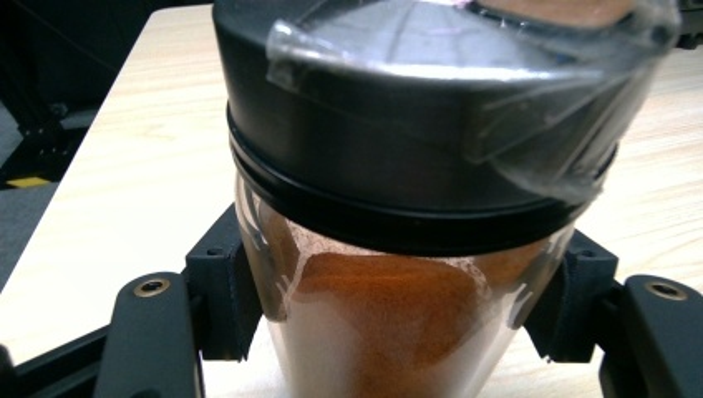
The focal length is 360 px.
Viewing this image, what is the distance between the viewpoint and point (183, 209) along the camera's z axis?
18.1 cm

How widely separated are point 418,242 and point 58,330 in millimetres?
149

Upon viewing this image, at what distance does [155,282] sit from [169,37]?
0.434 meters

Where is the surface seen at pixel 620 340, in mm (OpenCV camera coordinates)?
(51, 27, 68)

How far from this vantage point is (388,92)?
4.2cm

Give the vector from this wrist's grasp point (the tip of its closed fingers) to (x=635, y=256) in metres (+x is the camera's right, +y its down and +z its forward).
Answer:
(0.116, 0.018, 0.044)

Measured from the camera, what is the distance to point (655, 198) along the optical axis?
0.186 metres

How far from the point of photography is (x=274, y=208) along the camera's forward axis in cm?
5.7

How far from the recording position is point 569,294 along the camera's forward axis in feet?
0.240

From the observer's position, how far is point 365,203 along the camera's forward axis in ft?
0.165

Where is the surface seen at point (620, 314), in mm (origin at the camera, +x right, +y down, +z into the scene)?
(50, 21, 66)

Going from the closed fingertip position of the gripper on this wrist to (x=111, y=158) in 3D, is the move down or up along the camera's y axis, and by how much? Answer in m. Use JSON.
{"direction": "up", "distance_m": 0.032}

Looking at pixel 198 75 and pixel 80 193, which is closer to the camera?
pixel 80 193

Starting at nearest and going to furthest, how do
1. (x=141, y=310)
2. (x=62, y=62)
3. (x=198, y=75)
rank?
(x=141, y=310) → (x=198, y=75) → (x=62, y=62)

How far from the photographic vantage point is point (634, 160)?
0.214 metres

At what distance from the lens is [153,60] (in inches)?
13.76

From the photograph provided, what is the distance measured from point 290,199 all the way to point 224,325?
38 millimetres

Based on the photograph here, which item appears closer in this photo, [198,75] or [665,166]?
[665,166]

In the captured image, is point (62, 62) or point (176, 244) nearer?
point (176, 244)

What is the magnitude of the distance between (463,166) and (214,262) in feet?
0.169

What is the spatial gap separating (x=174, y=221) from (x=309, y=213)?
146 mm

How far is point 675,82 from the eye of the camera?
0.308 metres

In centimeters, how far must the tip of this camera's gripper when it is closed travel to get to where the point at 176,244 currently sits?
10.4

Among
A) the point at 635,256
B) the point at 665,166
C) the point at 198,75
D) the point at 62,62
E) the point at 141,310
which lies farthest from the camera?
the point at 62,62

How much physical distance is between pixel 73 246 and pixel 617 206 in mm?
263

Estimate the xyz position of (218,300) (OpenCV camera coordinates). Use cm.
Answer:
(-2.7, 2.1, 7.3)

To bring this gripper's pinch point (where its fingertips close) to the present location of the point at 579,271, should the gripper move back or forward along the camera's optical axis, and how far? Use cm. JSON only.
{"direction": "back", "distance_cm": 4.2}
